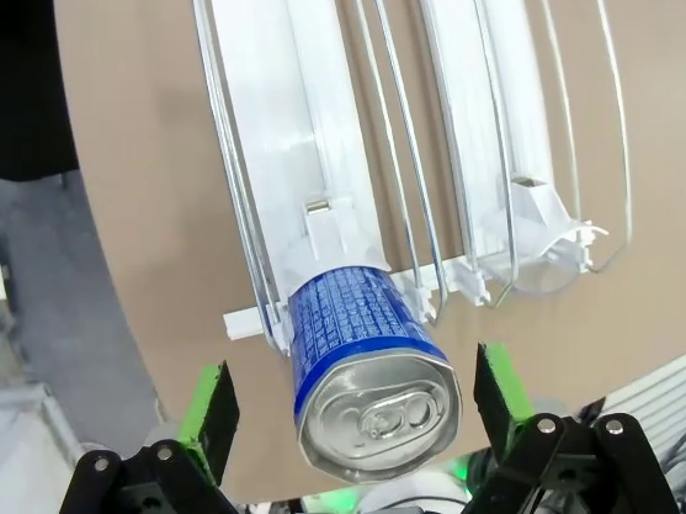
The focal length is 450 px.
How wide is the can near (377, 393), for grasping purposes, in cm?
~4.7 cm
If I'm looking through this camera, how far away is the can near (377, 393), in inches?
~4.9 in
